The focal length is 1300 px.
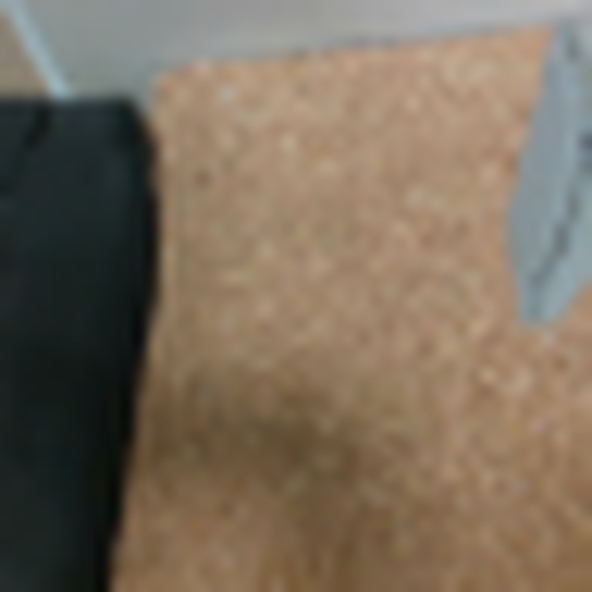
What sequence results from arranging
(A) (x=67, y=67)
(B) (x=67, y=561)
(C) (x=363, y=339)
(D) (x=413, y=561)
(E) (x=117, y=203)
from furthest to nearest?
(A) (x=67, y=67) → (C) (x=363, y=339) → (D) (x=413, y=561) → (E) (x=117, y=203) → (B) (x=67, y=561)

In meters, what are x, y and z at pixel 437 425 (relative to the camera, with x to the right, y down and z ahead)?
(0.041, 0.038, 0.383)

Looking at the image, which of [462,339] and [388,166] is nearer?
[462,339]

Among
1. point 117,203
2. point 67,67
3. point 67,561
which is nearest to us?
point 67,561

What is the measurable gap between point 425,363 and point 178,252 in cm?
9.5

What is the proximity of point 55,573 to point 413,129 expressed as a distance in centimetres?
26.7

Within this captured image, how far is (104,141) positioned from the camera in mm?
246

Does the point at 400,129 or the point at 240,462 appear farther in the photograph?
the point at 400,129

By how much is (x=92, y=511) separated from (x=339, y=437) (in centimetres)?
18.0

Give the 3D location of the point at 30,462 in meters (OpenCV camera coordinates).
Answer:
(-0.044, 0.028, 0.215)

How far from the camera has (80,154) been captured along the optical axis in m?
0.25

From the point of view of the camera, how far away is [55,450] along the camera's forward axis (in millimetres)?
216

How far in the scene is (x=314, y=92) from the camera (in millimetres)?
461

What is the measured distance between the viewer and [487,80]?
0.45m

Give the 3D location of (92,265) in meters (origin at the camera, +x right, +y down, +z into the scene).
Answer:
(-0.037, -0.006, 0.236)

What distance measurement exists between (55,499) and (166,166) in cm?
25.6

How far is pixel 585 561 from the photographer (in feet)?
1.16

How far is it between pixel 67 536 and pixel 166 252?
23.3cm

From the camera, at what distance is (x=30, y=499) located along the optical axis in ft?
0.70

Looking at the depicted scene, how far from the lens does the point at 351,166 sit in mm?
440

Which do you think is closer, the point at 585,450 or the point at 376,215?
the point at 585,450

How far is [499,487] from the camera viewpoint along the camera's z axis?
369 millimetres

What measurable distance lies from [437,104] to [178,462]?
6.00 inches
